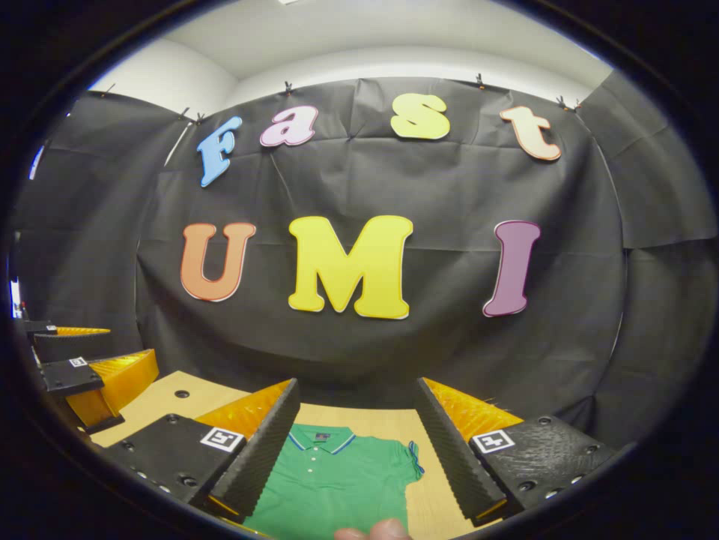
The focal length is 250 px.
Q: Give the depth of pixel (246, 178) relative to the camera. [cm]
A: Close to 73.7 cm.
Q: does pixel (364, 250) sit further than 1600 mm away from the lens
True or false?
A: false
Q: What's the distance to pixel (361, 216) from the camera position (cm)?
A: Approximately 67.0 cm.
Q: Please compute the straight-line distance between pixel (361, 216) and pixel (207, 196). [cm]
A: approx 60.9 cm
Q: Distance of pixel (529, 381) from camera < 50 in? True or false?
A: true
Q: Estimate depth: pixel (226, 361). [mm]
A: That's 696 mm.
